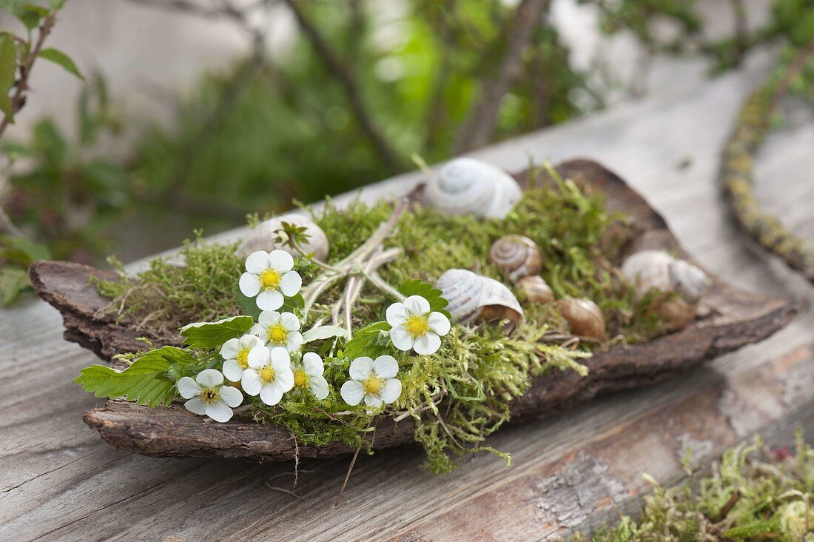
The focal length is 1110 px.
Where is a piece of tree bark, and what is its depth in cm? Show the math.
Position in the image: (544, 394)
Endpoints: (88, 417), (795, 308)
Size in the image = sqrt((795 - 88)^2 + (417 - 308)^2) = 715 px
True size: about 23.6 cm
Distance = focal length * true size / size in the image = 1110 * 23.6 / 715 = 36.6 cm
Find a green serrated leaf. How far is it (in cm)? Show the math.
Position in the image: (137, 377)
Endpoints: (73, 380), (194, 361)
Size in the image = sqrt((194 - 73)^2 + (380 - 361)^2) = 122 px
True size: about 3.5 cm
Distance = focal length * true size / size in the image = 1110 * 3.5 / 122 = 31.8 cm
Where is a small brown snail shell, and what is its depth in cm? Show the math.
Position in the image: (271, 233)
Endpoints: (243, 238), (327, 237)
Size in the image = sqrt((327 - 243)^2 + (238 - 237)^2) = 84 px
True size: about 2.8 cm
Distance = focal length * true size / size in the image = 1110 * 2.8 / 84 = 37.0 cm
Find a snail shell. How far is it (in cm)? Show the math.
Position in the image: (472, 189)
Endpoints: (426, 185), (522, 194)
Size in the image = sqrt((522 - 426)^2 + (194 - 185)^2) = 96 px
True size: about 3.6 cm
Distance = focal length * true size / size in the image = 1110 * 3.6 / 96 = 41.6 cm
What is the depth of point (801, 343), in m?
0.450
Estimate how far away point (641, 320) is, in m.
0.402
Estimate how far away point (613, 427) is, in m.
0.394
